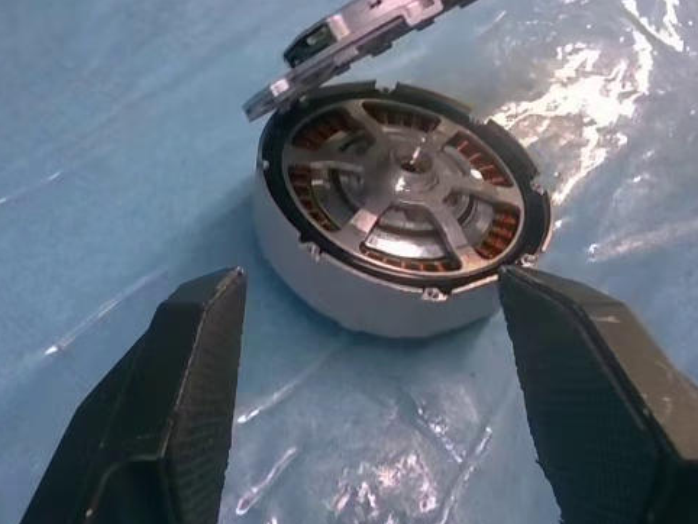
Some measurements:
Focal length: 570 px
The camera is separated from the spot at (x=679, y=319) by 8 inches.
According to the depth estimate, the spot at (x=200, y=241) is 7 inches from the camera.
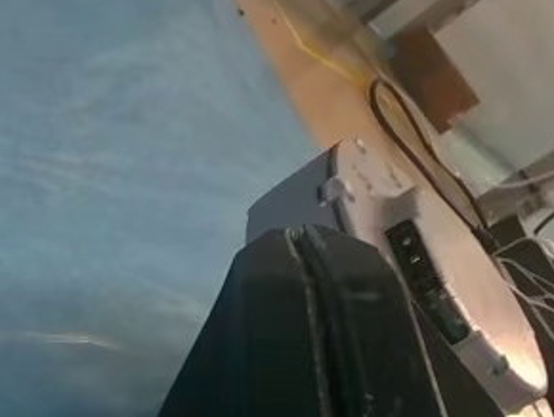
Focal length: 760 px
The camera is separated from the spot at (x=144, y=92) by 14 inches.
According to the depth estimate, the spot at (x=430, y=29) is 42 inches from the camera.
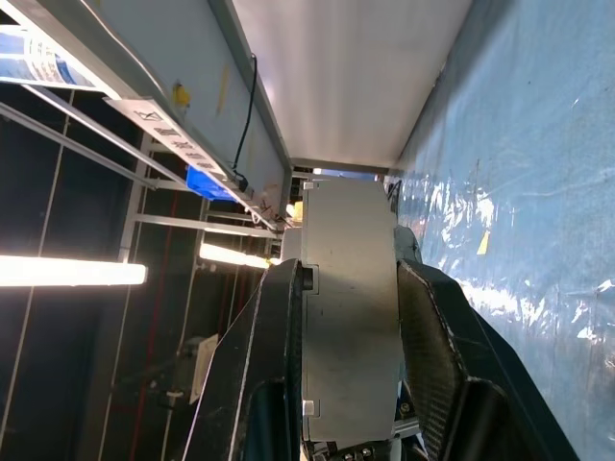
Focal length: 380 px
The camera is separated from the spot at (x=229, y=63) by 27 inches.
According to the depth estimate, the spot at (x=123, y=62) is 13 inches from the camera.
